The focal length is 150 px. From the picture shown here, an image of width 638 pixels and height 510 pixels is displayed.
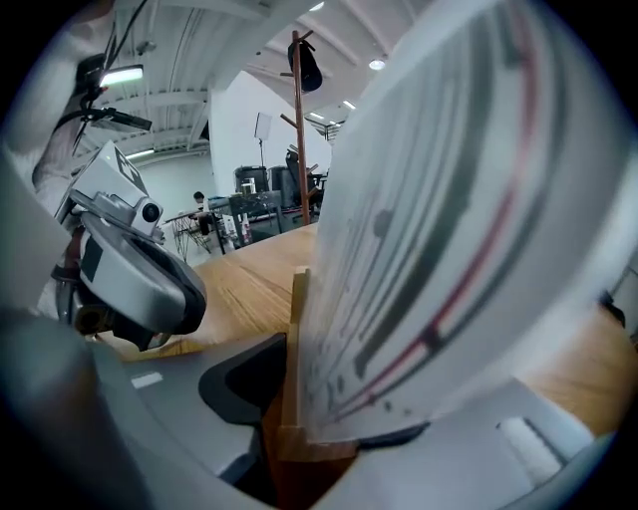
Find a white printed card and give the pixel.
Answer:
(450, 219)

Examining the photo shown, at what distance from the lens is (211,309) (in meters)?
0.257

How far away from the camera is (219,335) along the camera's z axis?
0.671ft
